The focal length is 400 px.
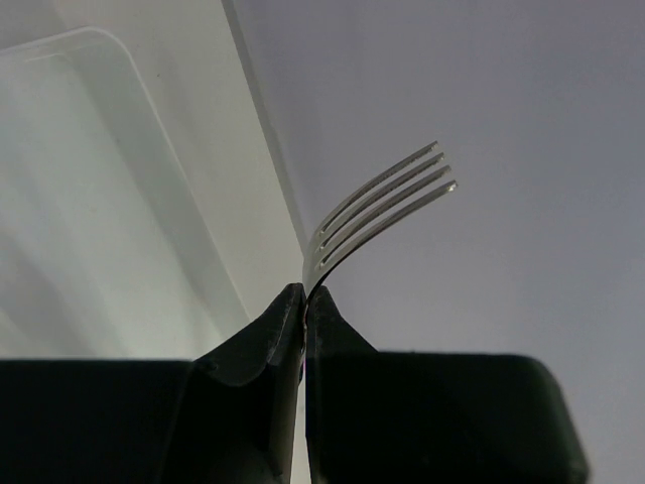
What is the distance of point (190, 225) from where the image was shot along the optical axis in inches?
10.35

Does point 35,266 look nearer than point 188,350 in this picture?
Yes

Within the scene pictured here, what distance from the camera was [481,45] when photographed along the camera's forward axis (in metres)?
0.25

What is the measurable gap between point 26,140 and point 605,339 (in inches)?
17.45

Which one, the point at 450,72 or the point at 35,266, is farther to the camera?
the point at 450,72

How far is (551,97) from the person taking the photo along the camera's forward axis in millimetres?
250

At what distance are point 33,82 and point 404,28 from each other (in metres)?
0.22

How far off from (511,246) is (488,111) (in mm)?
119

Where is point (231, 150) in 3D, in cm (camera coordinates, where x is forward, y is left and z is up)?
(29.8, 6.6, 7.4)

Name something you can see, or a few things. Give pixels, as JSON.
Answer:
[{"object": "silver fork", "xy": [388, 200]}]

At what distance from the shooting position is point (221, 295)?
0.29 meters

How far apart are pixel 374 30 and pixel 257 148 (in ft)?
0.41

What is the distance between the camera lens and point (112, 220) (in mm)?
211

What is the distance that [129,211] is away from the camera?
220 mm

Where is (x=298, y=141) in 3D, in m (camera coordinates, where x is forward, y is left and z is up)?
(0.355, 0.018, 0.096)

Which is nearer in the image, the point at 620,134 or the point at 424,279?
the point at 620,134

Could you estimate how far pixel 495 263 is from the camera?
0.35 metres

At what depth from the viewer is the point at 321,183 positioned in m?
0.37
